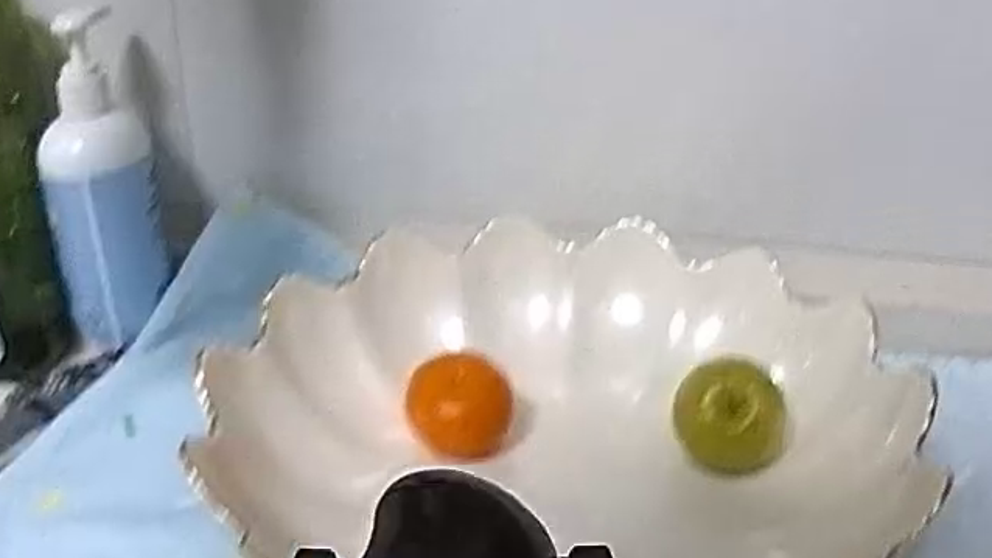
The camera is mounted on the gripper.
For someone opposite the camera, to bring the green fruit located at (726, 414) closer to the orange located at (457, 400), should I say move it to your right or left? right
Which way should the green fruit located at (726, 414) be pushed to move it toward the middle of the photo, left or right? left
